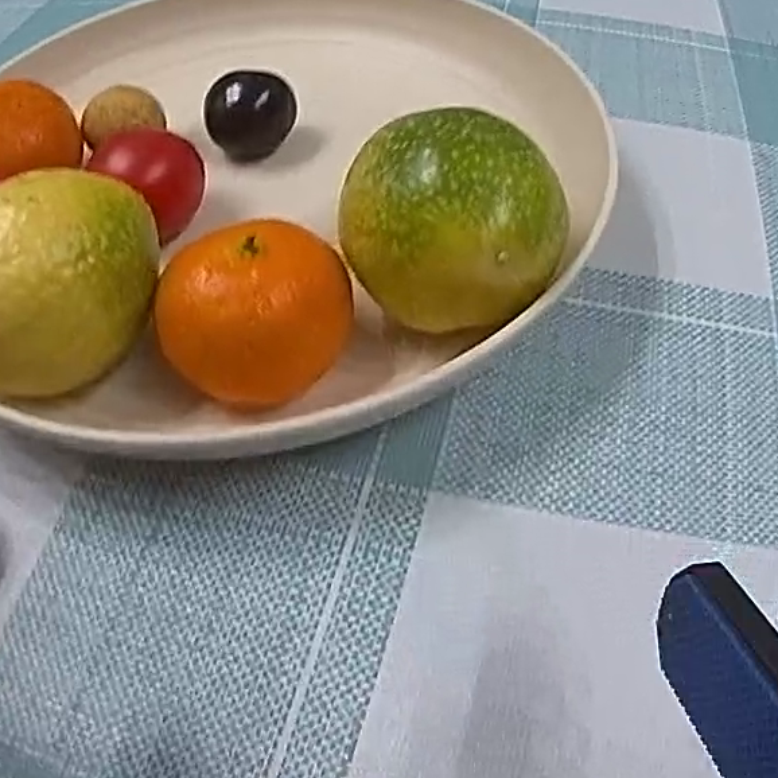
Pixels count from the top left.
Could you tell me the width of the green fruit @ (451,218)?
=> 4.5 cm
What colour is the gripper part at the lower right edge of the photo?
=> Dark blue and black
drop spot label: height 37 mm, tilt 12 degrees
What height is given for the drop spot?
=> 37 mm
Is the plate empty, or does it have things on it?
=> The plate has several pieces of fruit on it.
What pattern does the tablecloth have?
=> It has a checked pattern of pale and blue-green blocks with thin white lines.
